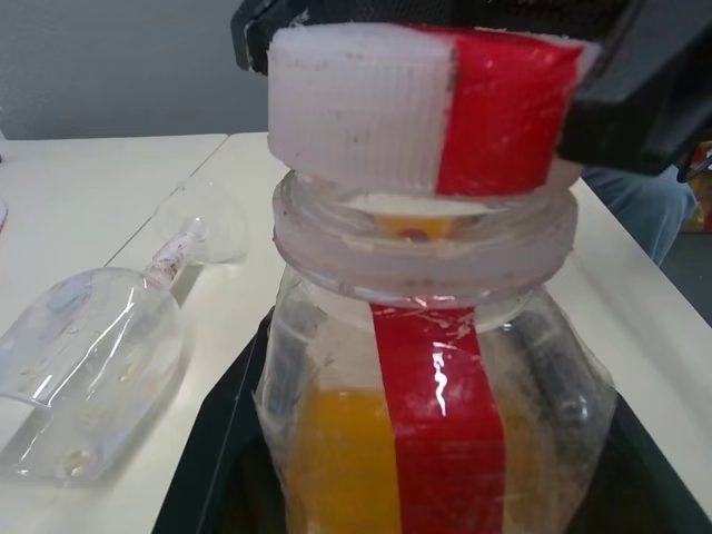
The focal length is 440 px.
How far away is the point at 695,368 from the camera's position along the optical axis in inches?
8.67

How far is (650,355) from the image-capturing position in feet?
0.752

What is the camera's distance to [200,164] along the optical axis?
1.650 feet

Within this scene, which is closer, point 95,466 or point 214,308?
point 95,466

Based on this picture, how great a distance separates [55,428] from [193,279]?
128mm

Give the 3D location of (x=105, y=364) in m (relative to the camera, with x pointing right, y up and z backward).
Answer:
(-0.125, -0.048, -0.217)

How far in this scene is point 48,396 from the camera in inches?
7.73

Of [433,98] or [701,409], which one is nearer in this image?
[433,98]

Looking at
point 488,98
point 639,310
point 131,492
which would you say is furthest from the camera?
point 639,310

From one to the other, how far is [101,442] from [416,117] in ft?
0.705

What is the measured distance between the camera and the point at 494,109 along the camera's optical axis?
0.191ft

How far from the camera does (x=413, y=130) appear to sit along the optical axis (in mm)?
61

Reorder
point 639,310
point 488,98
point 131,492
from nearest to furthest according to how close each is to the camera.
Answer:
point 488,98 → point 131,492 → point 639,310

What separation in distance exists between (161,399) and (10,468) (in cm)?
6.7

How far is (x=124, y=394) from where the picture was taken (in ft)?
0.724

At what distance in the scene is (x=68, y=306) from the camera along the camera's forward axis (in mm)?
223

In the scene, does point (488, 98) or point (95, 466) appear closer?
point (488, 98)

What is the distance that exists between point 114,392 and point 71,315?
45mm

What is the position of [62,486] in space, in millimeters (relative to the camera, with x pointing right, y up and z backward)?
(-126, -94, -186)

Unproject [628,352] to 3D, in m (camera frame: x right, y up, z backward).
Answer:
(0.146, -0.045, -0.231)

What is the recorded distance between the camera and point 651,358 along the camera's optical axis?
227mm

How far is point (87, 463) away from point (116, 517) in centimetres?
3.3
